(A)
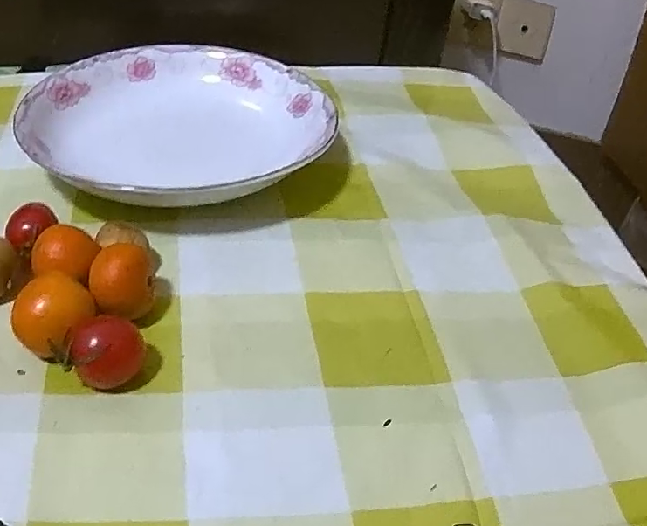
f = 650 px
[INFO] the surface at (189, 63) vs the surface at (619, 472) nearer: surface at (619, 472)
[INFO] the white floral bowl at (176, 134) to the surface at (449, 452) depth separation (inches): 5.7
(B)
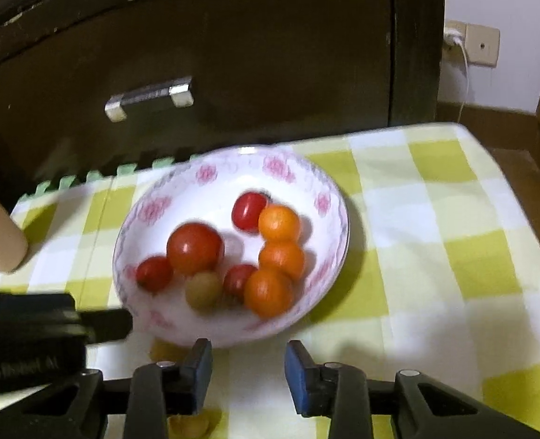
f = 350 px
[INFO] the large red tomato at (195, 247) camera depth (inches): 9.7
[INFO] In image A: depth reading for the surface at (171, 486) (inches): 8.4
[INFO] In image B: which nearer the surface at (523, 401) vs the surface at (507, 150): surface at (523, 401)
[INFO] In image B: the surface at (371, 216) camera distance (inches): 11.2
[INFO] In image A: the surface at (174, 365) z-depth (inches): 10.2
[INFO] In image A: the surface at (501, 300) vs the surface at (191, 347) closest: surface at (191, 347)
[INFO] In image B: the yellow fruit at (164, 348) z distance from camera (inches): 8.9
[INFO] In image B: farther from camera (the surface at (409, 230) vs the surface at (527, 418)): surface at (409, 230)
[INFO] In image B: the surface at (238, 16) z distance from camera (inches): 10.4
